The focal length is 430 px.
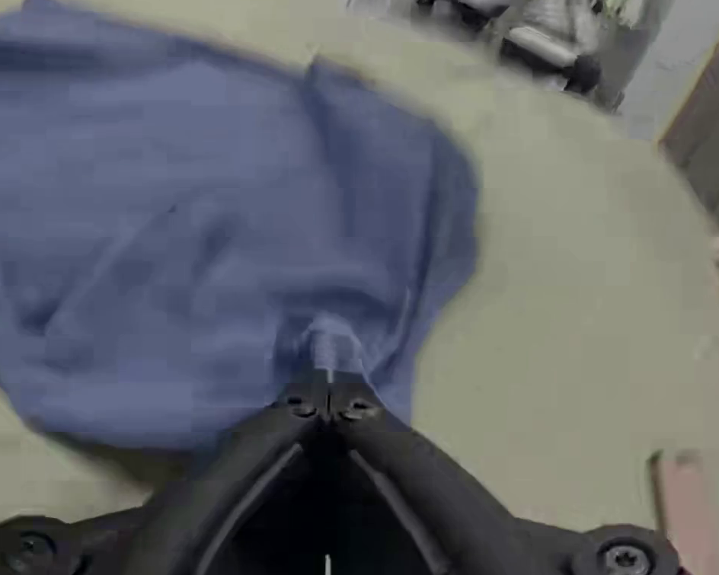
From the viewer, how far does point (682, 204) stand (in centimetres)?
58.6

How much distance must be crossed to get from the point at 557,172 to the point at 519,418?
33.6 centimetres

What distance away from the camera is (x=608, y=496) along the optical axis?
22.7 cm

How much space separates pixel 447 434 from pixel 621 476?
13.1cm

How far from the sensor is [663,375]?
0.31 m

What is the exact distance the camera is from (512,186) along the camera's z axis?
40.8 centimetres

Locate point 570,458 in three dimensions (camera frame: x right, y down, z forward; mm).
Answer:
(127, 110, 238)

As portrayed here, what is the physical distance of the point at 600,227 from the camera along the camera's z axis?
1.387 feet

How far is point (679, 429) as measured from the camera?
279 mm

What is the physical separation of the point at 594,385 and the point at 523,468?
3.80 inches

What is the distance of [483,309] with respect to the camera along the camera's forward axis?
0.29 m

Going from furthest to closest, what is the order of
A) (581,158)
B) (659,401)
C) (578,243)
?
(581,158) > (578,243) > (659,401)

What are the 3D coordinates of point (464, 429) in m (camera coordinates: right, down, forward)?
(0.058, 0.080, 0.231)

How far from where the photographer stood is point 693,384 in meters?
0.32

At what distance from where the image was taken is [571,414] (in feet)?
0.85

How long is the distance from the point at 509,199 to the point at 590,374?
0.18 metres

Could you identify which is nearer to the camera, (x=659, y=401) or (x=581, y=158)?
(x=659, y=401)

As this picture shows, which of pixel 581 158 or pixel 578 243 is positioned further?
pixel 581 158

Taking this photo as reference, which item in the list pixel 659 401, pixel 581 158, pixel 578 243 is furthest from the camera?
pixel 581 158

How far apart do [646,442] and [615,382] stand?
0.05 m

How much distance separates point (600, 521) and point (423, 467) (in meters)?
0.22

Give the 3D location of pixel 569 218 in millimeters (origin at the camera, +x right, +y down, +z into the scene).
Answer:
(216, -62, 410)
